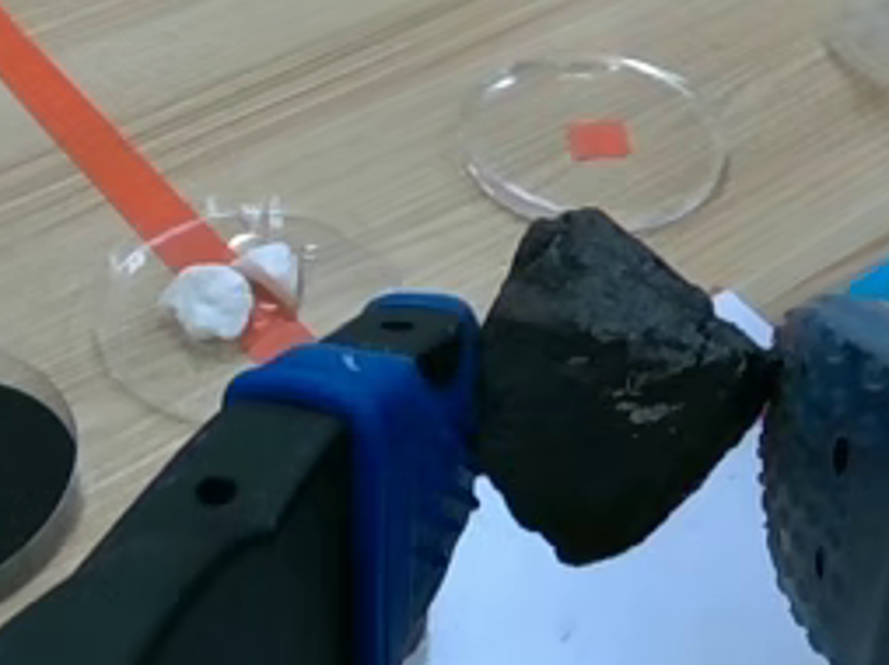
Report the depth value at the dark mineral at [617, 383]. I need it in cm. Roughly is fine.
Approximately 14 centimetres.

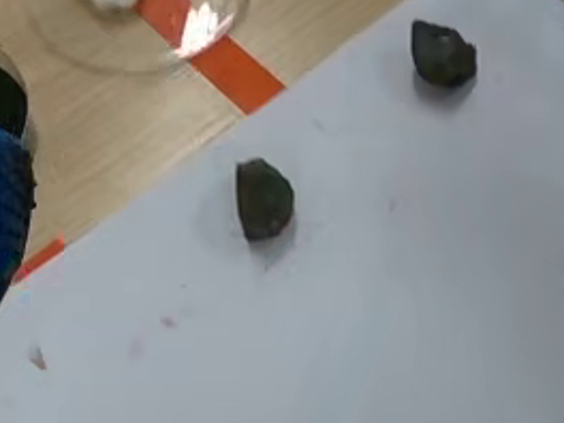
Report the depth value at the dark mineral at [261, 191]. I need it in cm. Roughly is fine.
Approximately 28 centimetres.

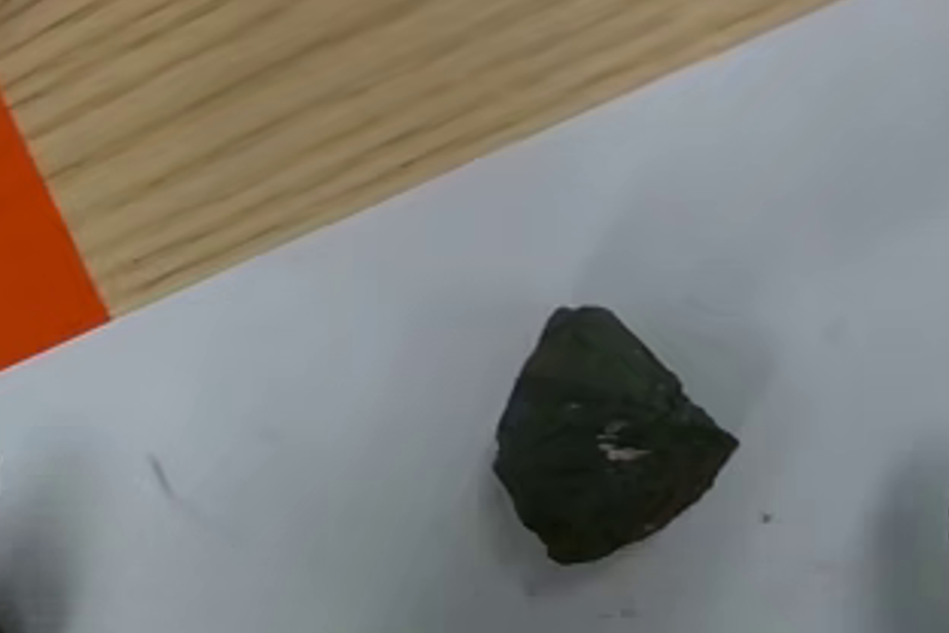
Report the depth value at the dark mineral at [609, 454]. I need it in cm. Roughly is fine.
Approximately 12 centimetres.

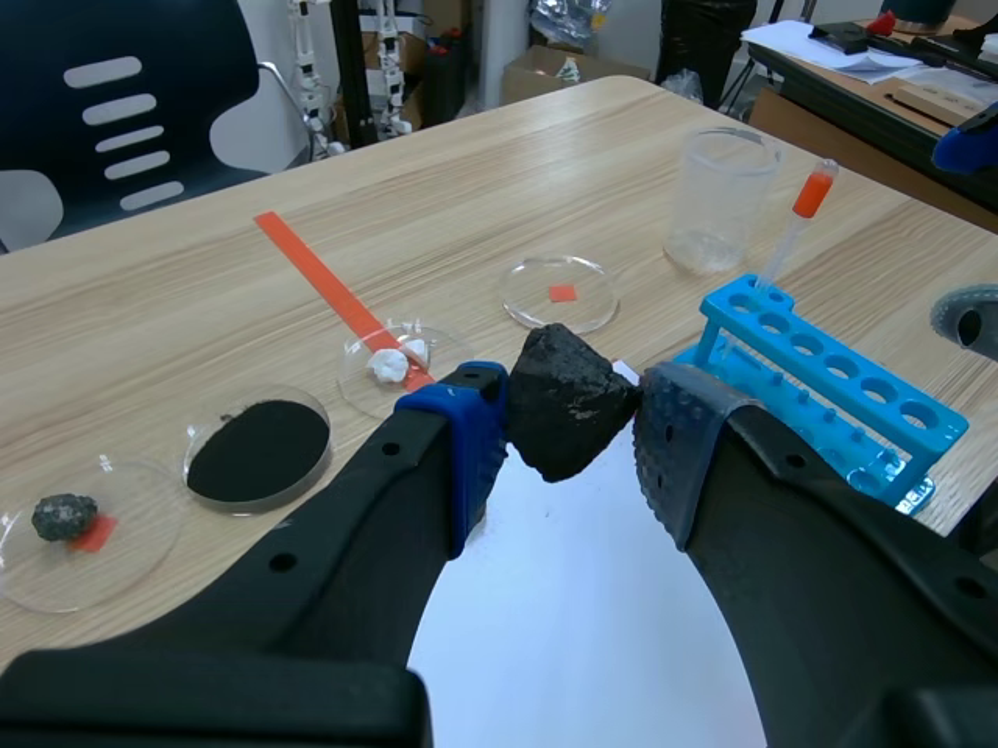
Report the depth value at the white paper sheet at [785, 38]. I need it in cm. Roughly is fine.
Approximately 100 centimetres.

